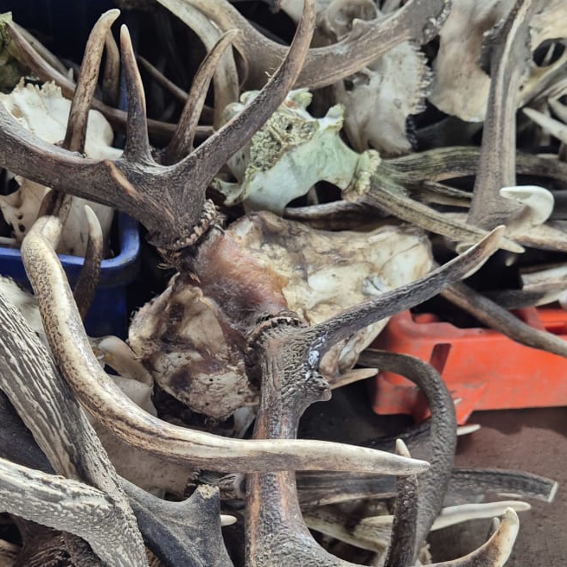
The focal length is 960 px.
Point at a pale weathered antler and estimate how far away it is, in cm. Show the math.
Position in the image: (149, 423)
Opposite edges: (25, 264), (410, 471)
Size in pixels = √((410 - 25)² + (471 - 264)²) = 437 px
Physical size ≈ 33.5 cm
Distance = focal length · physical size / size in pixels = 960 · 33.5 / 437 = 73.6 cm
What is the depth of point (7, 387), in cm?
75.7
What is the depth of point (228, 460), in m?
0.718
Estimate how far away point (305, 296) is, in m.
1.011
